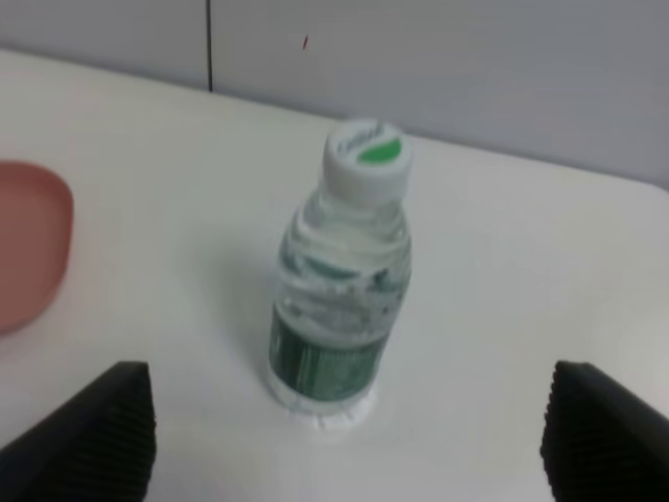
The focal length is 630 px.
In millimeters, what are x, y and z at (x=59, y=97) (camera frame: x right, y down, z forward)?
(-219, -127, 512)

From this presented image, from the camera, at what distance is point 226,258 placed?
420mm

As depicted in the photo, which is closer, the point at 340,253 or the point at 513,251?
the point at 340,253

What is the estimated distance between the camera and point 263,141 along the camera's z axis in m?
0.510

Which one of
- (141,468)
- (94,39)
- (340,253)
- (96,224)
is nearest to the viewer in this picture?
(141,468)

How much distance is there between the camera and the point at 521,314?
0.421 meters

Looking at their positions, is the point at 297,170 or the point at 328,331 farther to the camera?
the point at 297,170

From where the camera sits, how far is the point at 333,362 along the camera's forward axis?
29.0cm

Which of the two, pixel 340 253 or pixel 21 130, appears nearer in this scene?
pixel 340 253

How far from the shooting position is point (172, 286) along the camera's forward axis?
15.71 inches

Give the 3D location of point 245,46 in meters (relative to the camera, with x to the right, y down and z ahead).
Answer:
(-0.068, -0.163, 0.497)

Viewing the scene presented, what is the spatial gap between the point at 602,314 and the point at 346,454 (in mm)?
209

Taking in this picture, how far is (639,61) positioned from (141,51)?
14.94 inches

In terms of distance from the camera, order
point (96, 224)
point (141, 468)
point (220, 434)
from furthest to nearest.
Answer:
point (96, 224)
point (220, 434)
point (141, 468)

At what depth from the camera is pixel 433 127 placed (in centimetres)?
53.0

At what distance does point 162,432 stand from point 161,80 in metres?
0.321

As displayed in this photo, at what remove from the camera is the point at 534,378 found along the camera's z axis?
0.387m

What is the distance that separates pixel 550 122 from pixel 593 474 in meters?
0.455

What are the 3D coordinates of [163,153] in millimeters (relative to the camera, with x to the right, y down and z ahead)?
(-129, -78, 485)

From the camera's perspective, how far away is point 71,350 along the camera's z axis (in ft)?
1.179

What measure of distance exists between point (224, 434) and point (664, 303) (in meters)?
0.315

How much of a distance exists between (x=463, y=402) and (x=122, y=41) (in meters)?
0.382

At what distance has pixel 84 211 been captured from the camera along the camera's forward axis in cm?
43.3
